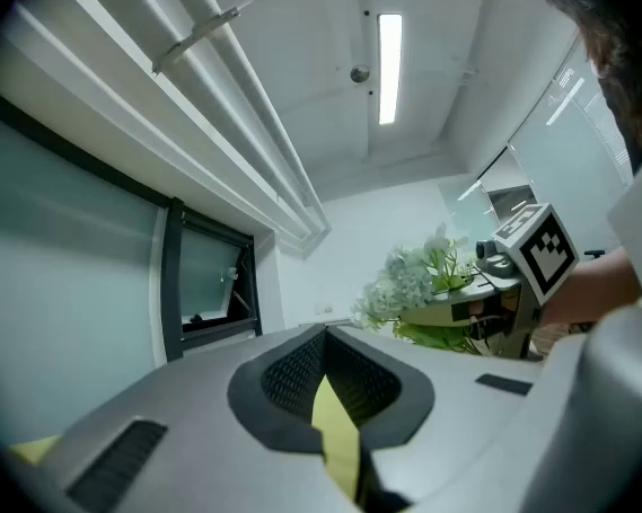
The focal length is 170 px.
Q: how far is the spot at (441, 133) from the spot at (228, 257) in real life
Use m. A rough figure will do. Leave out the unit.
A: 3.83
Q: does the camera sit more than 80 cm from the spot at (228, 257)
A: Yes.
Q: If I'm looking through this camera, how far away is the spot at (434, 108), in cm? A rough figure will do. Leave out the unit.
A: 175
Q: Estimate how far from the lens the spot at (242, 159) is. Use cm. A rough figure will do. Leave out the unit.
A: 102
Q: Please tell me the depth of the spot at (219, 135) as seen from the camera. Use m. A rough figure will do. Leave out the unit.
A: 0.79
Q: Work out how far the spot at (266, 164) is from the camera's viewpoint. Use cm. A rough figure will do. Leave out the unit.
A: 103
